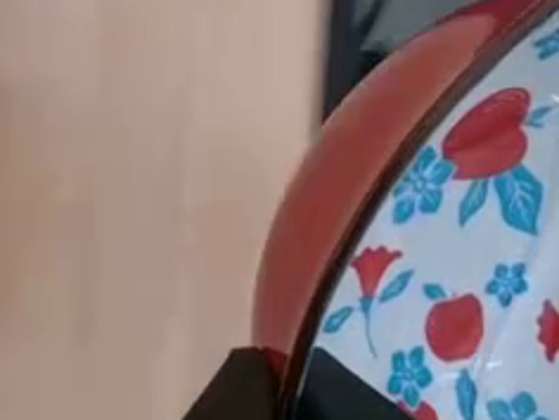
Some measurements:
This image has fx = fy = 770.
The point at <517, 297> has a depth from the camera of sixteen centimetres.
By my estimate, the point at <39, 157> is twenty-five centimetres from the camera.
When the point at <152, 411> and the point at <512, 319> are compared by camera distance, the farther is the point at <152, 411>.
